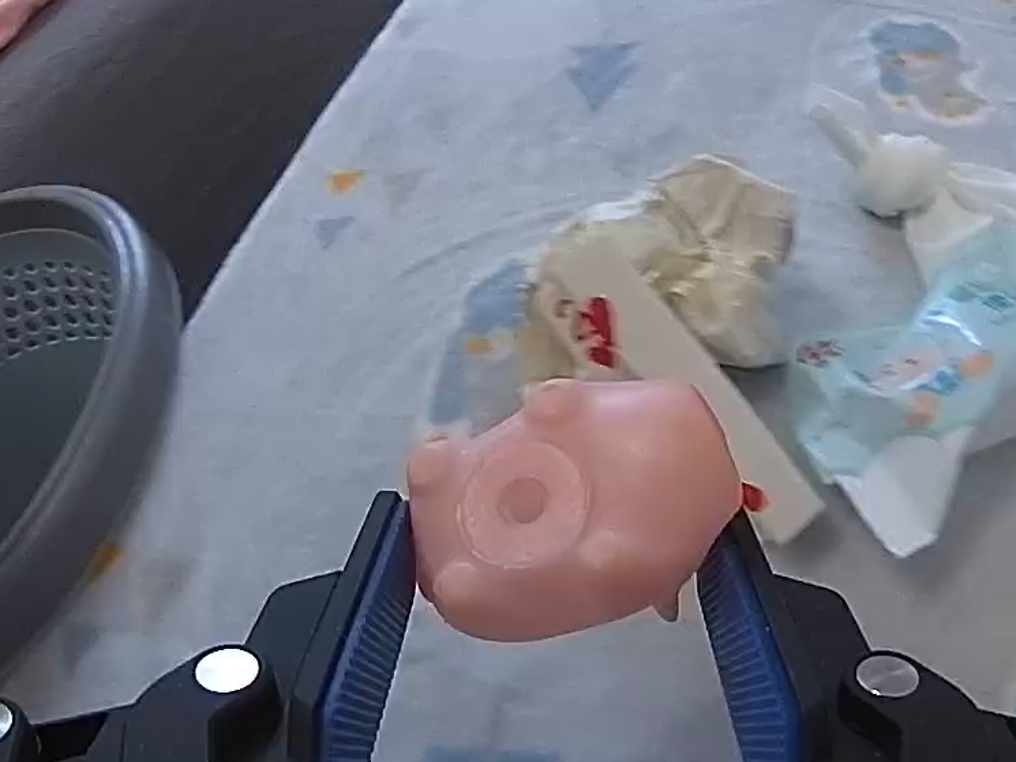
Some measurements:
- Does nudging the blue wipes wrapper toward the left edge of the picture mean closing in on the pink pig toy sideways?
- yes
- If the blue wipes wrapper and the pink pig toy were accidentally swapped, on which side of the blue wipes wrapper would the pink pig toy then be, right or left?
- right
